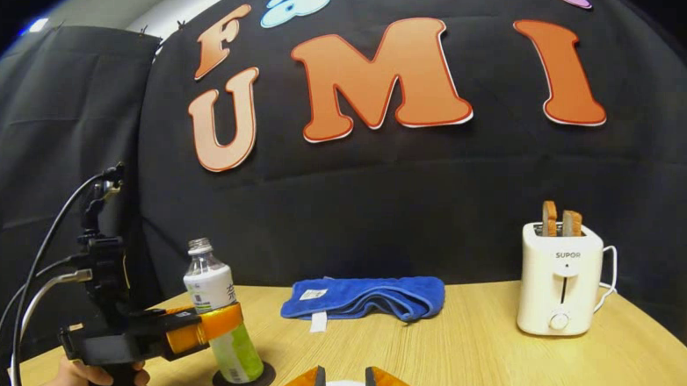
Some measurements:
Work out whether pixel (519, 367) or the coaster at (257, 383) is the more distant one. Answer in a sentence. Between pixel (519, 367) and the coaster at (257, 383), the greater distance from the camera belongs to the coaster at (257, 383).
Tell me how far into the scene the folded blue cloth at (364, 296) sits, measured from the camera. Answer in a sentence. The folded blue cloth at (364, 296) lies at roughly 44.2 cm from the camera.
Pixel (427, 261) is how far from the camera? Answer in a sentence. The depth at pixel (427, 261) is 51.3 cm.
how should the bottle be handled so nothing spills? grip it gently around the middle and keep it upright.
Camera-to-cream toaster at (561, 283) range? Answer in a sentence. The distance between the lens and the cream toaster at (561, 283) is 23.8 cm.
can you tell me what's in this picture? a hand-held gripper is holding a bottle on a wooden table, with a blue cloth and a white toaster nearby and big orange letters on a black backdrop behind.
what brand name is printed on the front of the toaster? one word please supor
